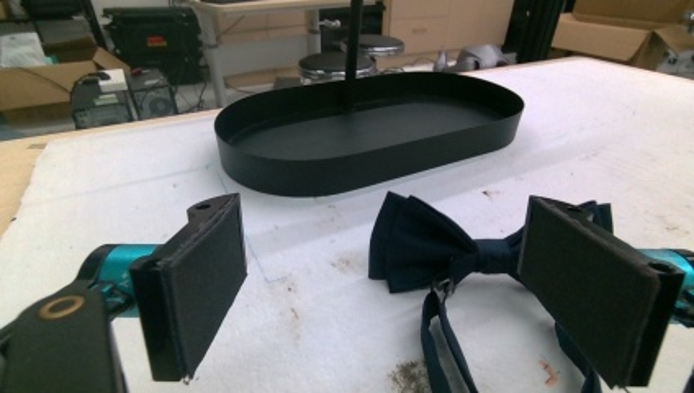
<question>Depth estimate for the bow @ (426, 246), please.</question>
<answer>Around 17.9 cm.</answer>
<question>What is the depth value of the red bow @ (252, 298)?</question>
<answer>No red bow in view.</answer>
